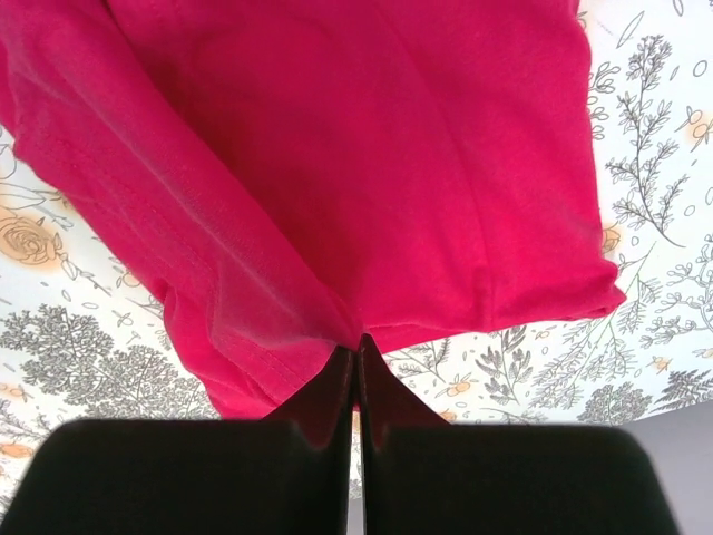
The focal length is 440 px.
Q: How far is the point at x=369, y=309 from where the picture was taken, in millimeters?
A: It's 233mm away.
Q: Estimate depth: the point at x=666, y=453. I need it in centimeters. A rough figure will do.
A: Maybe 36cm.
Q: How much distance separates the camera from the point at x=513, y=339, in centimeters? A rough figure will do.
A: The depth is 29cm.
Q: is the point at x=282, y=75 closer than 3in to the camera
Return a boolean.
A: false
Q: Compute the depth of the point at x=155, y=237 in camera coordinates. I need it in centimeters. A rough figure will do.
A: The depth is 19cm.
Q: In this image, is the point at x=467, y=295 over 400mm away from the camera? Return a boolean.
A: false
